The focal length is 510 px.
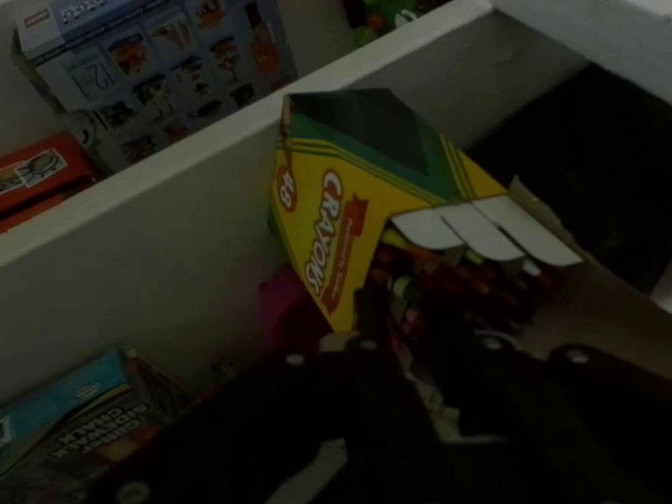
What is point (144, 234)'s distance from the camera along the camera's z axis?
0.227 metres

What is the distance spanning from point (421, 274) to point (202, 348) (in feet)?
0.543

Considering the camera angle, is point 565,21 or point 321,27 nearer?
point 565,21

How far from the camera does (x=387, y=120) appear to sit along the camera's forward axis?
21.4cm

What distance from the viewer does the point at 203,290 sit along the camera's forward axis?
268 millimetres

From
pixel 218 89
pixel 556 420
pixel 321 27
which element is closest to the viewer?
pixel 556 420

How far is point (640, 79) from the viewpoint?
19.6cm

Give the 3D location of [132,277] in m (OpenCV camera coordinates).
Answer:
(-0.096, 0.012, 0.239)

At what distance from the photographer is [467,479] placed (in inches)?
3.41

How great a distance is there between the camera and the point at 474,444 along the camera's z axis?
0.098 meters

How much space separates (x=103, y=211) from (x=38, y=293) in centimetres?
4.9

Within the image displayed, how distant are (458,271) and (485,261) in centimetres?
1.1

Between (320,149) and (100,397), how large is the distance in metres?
0.160

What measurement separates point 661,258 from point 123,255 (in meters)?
0.278

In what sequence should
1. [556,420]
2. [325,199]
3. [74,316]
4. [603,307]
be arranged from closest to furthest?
[556,420], [603,307], [325,199], [74,316]

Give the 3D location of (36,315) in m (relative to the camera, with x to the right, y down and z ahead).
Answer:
(-0.136, 0.029, 0.226)

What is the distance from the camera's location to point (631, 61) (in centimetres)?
19.4

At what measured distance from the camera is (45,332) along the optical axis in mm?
235

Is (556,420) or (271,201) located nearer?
(556,420)

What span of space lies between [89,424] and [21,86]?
306 millimetres

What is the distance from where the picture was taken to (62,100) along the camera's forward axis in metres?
0.383

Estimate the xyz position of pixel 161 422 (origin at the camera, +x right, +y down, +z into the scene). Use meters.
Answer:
(-0.097, 0.094, 0.279)

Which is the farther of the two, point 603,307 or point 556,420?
point 603,307
